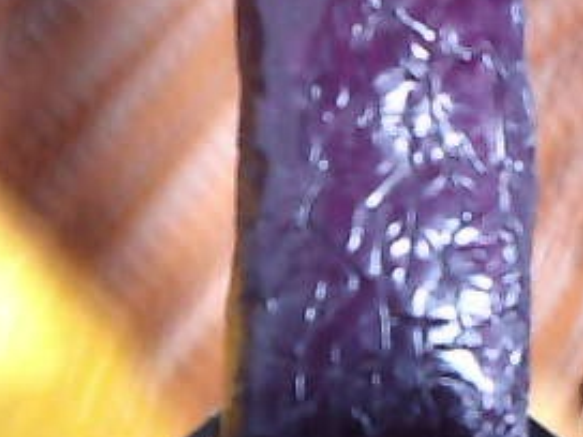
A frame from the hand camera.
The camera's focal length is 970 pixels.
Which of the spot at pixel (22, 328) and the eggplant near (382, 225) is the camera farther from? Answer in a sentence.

Of the spot at pixel (22, 328) and the eggplant near (382, 225), the one farther from the camera is the spot at pixel (22, 328).

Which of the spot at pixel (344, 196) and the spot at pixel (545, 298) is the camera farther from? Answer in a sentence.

Of the spot at pixel (344, 196) and the spot at pixel (545, 298), the one farther from the camera is the spot at pixel (545, 298).

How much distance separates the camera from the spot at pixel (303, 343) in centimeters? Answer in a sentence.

The distance from the camera to the spot at pixel (303, 343) is 9.2 cm.

